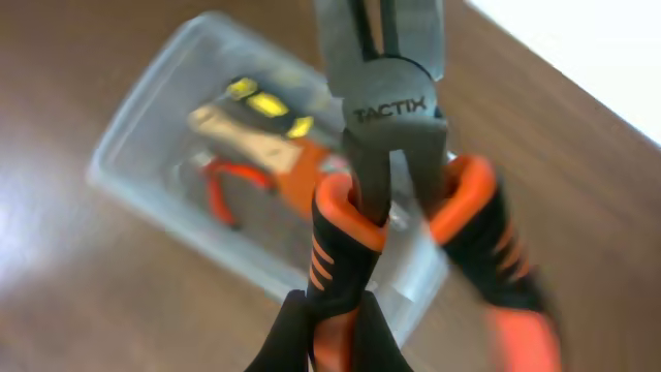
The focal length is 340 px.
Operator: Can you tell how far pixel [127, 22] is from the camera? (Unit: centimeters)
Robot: The camera is 40.8 centimeters from pixel [127, 22].
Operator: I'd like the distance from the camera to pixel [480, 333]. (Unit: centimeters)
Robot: Looks like 38.1 centimeters.
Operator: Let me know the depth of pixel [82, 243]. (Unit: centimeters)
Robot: Roughly 37.2 centimeters.
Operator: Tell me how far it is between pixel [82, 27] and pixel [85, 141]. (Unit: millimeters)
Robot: About 143 millimeters.
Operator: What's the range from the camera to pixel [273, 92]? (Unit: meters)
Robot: It's 0.402 meters away.
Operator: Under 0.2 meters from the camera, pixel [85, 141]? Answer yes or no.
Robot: no
